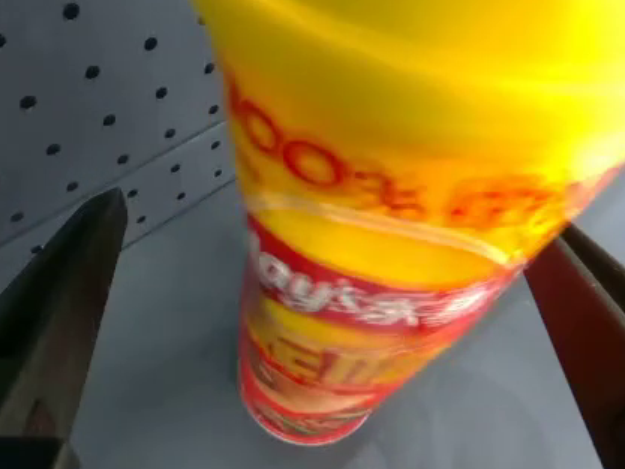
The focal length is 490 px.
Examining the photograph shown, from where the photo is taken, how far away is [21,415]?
0.232 feet

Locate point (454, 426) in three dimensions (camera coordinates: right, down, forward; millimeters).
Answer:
(63, 86, 219)

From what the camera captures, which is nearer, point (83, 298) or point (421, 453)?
point (83, 298)

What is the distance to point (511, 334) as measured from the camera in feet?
0.804

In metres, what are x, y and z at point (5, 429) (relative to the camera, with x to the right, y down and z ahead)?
(-0.044, 0.028, 0.066)

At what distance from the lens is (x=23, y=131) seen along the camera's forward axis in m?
0.184

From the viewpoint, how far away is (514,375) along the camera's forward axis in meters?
0.234

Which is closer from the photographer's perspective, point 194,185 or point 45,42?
point 45,42

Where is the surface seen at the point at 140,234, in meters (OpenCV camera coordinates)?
(-0.094, 0.000, 0.260)

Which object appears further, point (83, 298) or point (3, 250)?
point (3, 250)

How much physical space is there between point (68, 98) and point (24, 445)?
16.4cm

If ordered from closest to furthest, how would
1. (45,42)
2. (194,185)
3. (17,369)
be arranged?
(17,369)
(45,42)
(194,185)

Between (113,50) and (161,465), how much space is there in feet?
0.568

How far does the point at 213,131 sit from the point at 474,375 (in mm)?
178

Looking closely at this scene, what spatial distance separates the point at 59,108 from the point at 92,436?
0.459 ft

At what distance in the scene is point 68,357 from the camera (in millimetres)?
87

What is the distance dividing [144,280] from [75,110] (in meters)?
0.092

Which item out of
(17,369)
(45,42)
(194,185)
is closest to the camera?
(17,369)

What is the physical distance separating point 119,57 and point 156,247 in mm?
102

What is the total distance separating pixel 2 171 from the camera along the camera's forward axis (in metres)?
0.189

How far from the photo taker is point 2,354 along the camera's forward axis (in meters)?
0.075

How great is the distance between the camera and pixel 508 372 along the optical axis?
0.234 m

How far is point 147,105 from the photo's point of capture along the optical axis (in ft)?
0.717
